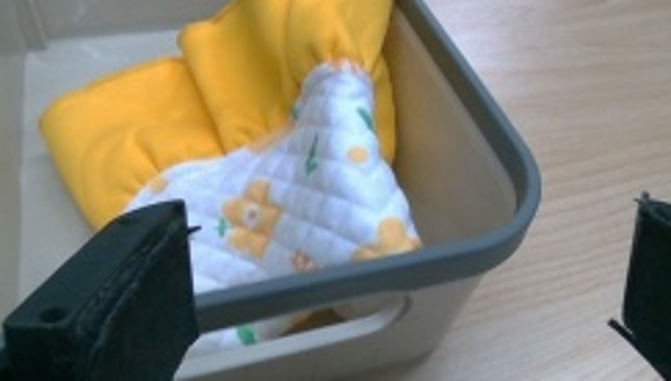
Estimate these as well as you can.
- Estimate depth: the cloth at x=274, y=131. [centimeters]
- In camera coordinates, the cloth at x=274, y=131 has a depth of 25.4 cm.
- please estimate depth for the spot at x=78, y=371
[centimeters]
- The spot at x=78, y=371 appears at a camera distance of 6.3 cm.
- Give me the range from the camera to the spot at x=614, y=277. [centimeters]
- From the viewpoint of this photo, the spot at x=614, y=277 is 28.7 cm away.
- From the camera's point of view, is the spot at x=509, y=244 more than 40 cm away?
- no
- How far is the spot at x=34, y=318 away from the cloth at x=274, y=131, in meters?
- The distance of the spot at x=34, y=318 from the cloth at x=274, y=131 is about 0.194 m.
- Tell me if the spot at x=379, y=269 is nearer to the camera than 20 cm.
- yes
